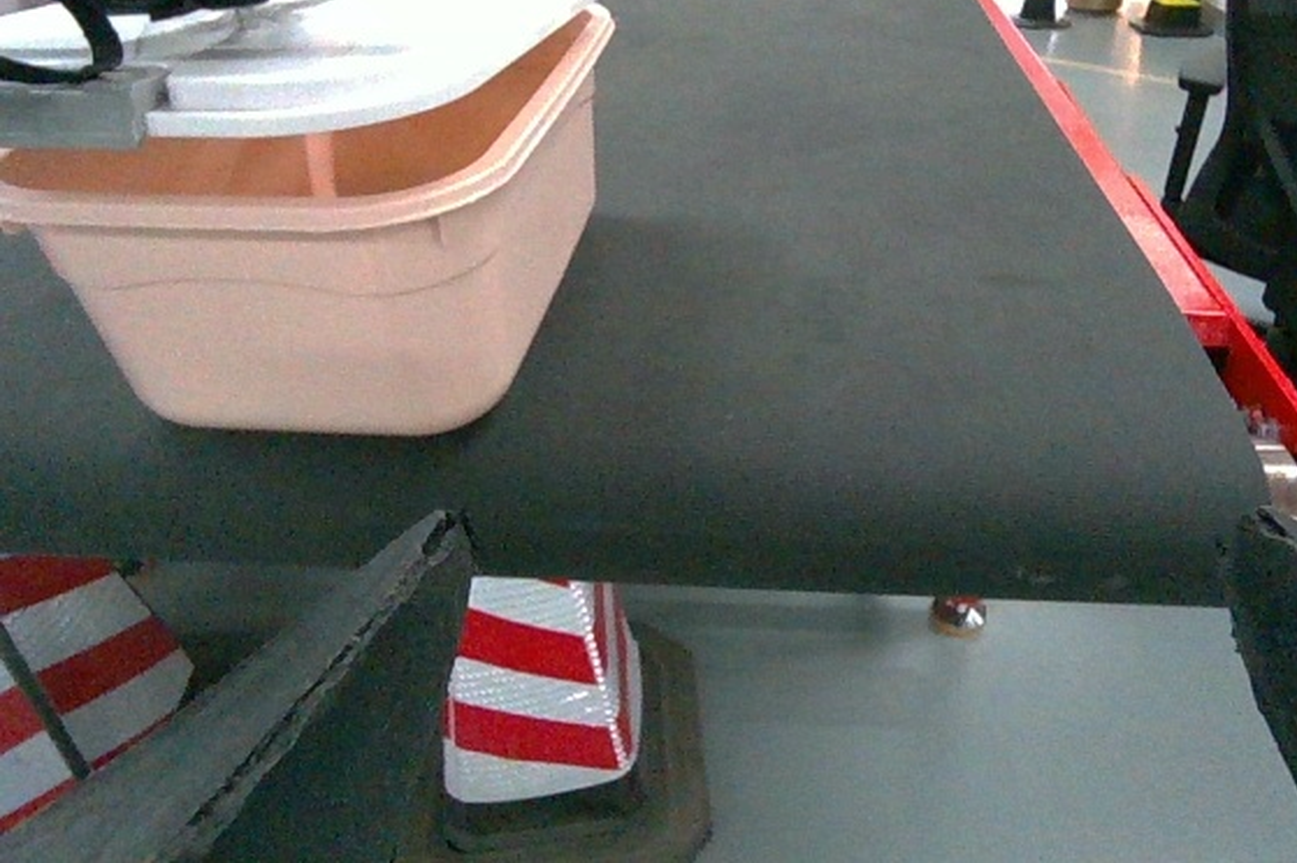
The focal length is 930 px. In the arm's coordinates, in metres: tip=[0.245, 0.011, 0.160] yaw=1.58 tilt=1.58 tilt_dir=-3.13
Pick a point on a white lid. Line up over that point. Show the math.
White lid: pixel (353, 49)
Where the gripper would land: below the image
Gap right in the image ≈ -0.175 m
Gap up in the image ≈ 0.300 m
Image right, in the arm's axes = (cos(yaw), sin(yaw)) = (cos(1.58), sin(1.58)) = (-0.009, 1.000)
Image up, in the arm's axes = (-sin(yaw), cos(yaw)) = (-1.000, -0.009)
Move = gap right × image right + gap up × image up = -0.175 × (-0.009, 1.000) + 0.300 × (-1.000, -0.009) = (-0.298, -0.178) m
Target = tip + move = (0.245, 0.011) + (-0.298, -0.178) = (-0.053, -0.167) m
Distance to move = √((-0.298)² + (-0.178)²) = 0.347 m
Already lined up (within 0.02 m)? 0.347 ≥ 0.02, so no
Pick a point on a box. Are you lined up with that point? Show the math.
Box: pixel (256, 305)
Where the gripper would land: below the image
Gap right in the image ≈ -0.232 m
Gap up in the image ≈ 0.278 m
Image right, in the arm's axes = (cos(yaw), sin(yaw)) = (cos(1.58), sin(1.58)) = (-0.009, 1.000)
Image up, in the arm's axes = (-sin(yaw), cos(yaw)) = (-1.000, -0.009)
Move = gap right × image right + gap up × image up = -0.232 × (-0.009, 1.000) + 0.278 × (-1.000, -0.009) = (-0.276, -0.235) m
Target = tip + move = (0.245, 0.011) + (-0.276, -0.235) = (-0.031, -0.224) m
Distance to move = √((-0.276)² + (-0.235)²) = 0.362 m
Lined up (within 0.02 m)? 0.362 ≥ 0.02, so no
